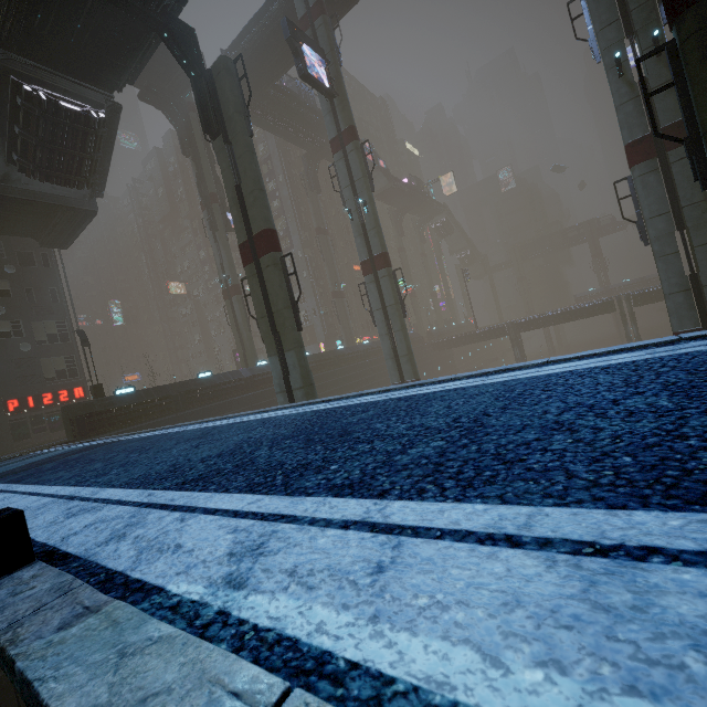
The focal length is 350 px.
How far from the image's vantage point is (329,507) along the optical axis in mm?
1648

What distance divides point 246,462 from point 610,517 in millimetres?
2639

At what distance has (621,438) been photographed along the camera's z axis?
1.60m

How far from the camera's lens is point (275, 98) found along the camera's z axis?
37.4 meters

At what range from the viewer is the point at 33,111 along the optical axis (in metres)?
16.5

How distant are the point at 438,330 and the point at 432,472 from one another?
65.5 metres

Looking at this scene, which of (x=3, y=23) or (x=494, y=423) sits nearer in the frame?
(x=494, y=423)

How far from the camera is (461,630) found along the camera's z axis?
81 centimetres

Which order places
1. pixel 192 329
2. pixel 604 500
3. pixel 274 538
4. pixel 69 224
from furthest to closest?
pixel 192 329 > pixel 69 224 > pixel 274 538 > pixel 604 500

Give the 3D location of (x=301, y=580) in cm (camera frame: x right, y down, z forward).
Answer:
(-17, 74, 115)

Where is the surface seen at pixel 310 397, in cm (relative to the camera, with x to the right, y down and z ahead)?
(-188, 193, 1566)

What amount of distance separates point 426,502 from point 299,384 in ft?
47.7

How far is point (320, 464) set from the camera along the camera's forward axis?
240 cm

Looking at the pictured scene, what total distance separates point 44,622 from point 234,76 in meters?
20.2

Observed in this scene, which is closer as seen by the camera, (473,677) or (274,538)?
(473,677)

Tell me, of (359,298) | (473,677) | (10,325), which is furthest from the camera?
(359,298)

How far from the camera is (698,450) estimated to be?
52.0 inches

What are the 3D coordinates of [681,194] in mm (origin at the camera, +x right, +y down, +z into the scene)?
(14427, -6982, 15570)

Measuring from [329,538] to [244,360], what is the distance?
1343 inches

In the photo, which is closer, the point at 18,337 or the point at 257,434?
the point at 257,434

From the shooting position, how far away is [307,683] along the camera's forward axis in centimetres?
79

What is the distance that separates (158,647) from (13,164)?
26.4 meters

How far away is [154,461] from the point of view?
4426mm
